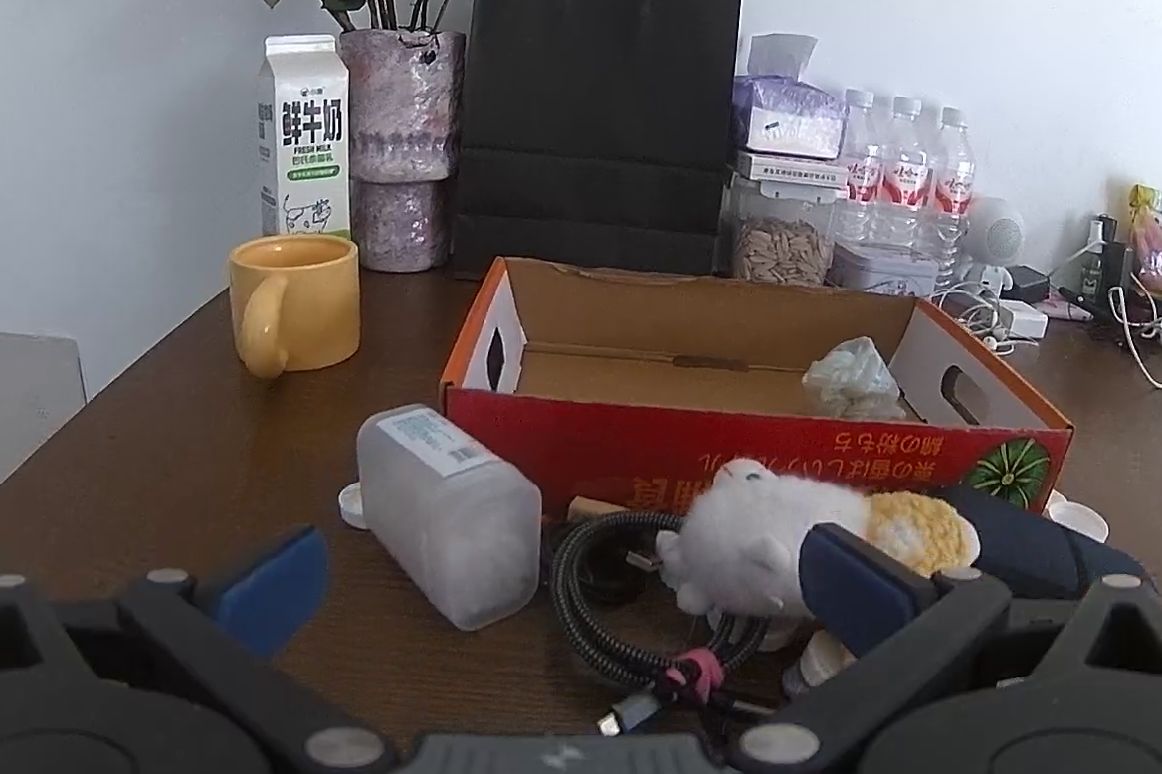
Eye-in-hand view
If the robot grabbed at the view's centre and missed the milk carton at x=301, y=76, on which side of the milk carton at x=301, y=76 did that attempt land, right or left?
A: left
B: right
-> B
If the photo were rotated a quarter turn clockwise, would the milk carton at x=301, y=76 end up nearer the top or bottom?
A: bottom
B: top
-> B
